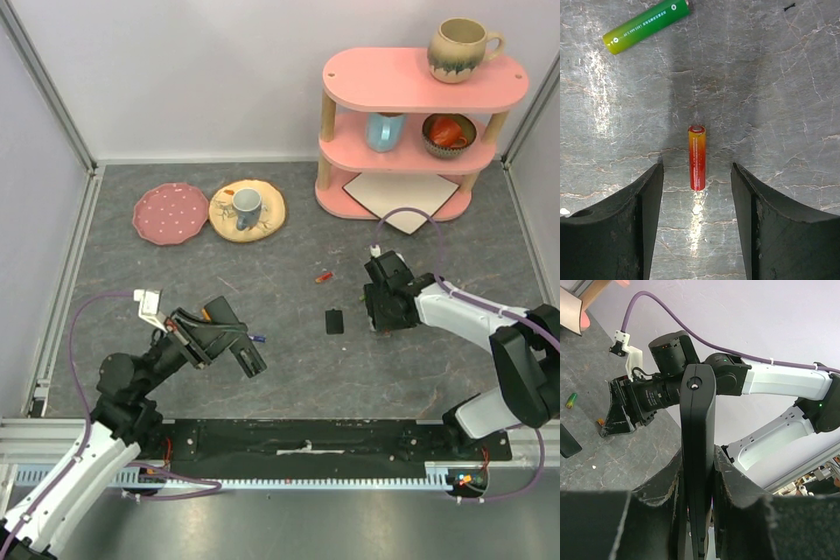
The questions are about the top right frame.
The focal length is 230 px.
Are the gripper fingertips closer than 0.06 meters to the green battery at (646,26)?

nope

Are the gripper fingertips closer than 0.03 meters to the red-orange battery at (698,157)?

yep

